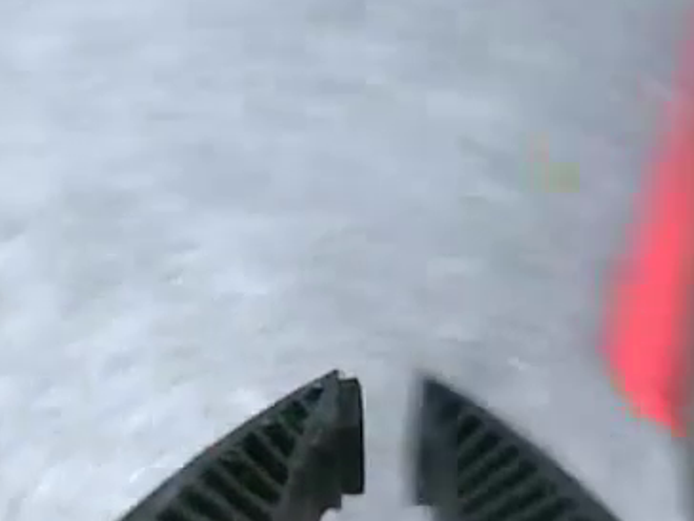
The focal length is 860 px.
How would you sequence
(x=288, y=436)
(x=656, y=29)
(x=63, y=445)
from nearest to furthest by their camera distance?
1. (x=288, y=436)
2. (x=656, y=29)
3. (x=63, y=445)

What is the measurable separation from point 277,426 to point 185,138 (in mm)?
149

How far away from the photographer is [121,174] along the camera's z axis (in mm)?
258

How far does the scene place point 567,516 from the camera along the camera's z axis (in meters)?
0.097

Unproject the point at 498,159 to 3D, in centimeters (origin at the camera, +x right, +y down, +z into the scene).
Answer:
(4.3, -2.9, 24.3)

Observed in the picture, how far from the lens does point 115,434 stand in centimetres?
27.5

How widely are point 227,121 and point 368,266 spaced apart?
5.8 centimetres

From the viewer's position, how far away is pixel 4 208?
0.866 ft

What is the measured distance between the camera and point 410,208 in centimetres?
24.9

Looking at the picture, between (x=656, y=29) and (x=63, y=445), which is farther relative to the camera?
(x=63, y=445)

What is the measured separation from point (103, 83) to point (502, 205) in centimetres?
11.8

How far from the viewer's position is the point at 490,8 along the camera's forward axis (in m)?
0.235

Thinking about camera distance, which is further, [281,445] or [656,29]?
[656,29]

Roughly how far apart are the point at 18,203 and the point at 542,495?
20.6cm

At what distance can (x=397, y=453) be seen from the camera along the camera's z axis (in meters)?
0.265

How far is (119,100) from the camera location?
253 millimetres

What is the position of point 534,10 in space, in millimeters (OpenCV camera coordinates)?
(51, -68, 234)

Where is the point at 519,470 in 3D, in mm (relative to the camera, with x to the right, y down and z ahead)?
(22, 26, 107)

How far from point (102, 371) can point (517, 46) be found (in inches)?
6.17

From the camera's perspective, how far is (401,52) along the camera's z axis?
24.0 centimetres

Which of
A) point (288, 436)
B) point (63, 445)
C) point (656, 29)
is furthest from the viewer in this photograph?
point (63, 445)

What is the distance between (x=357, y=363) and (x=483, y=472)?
0.155m
